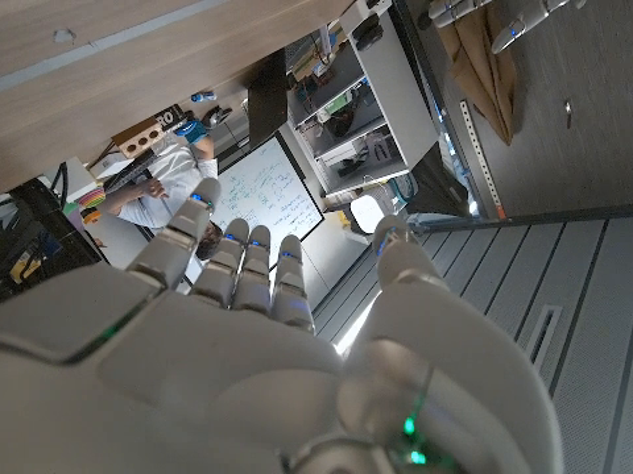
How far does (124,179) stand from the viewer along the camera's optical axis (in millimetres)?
986

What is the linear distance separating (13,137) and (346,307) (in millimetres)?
2302

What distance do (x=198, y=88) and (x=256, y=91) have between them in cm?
50.3

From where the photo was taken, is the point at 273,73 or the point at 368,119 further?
the point at 368,119

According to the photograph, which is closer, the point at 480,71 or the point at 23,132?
the point at 23,132

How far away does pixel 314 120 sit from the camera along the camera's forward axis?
2512mm

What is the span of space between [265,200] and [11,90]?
195.6 centimetres

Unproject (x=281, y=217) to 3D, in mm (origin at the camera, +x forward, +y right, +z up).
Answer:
(2273, -276, 137)

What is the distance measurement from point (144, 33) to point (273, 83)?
0.64 meters

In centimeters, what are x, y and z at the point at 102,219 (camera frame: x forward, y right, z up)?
(184.5, -138.3, 10.5)

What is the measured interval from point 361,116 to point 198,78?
6.554 ft

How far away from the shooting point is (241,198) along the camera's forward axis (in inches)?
83.31

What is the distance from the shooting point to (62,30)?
0.24 meters

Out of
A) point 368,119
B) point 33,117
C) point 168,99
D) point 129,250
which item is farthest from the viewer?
point 368,119

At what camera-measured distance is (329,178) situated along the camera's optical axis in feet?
8.64

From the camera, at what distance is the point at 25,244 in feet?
1.69

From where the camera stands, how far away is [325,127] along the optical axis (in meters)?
2.60

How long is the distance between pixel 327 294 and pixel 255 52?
2327 mm

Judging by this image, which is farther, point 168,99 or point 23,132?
point 168,99

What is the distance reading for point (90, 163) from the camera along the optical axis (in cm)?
71.7

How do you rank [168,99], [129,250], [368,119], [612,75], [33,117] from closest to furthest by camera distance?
[33,117] < [168,99] < [612,75] < [129,250] < [368,119]

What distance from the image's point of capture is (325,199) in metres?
2.74

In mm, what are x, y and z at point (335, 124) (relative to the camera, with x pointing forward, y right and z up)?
(2526, 159, 890)
